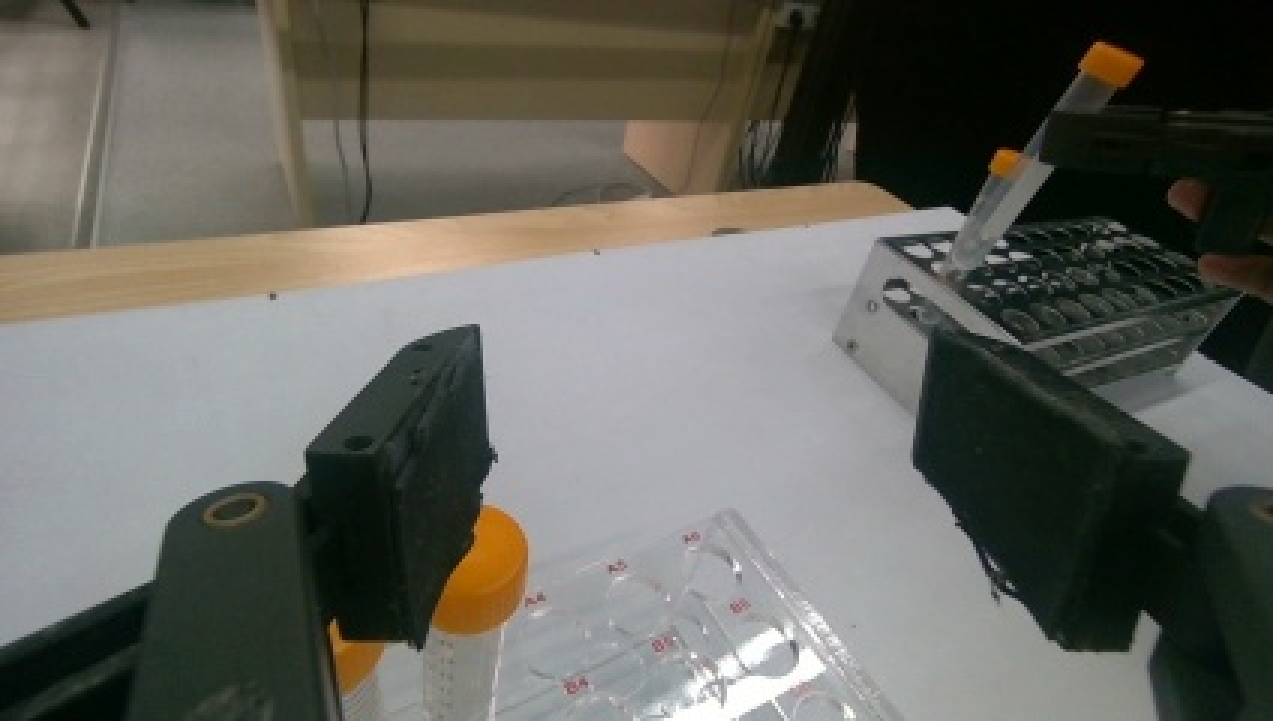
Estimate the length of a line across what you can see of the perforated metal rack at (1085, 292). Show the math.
True size ≈ 24.6 cm
Edges: (835, 330), (1226, 291)
Size in pixels = √((1226 - 835)² + (330 - 291)²) = 393 px
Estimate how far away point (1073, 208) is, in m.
1.064
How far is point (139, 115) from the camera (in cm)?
200.7
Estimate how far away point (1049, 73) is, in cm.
105.9
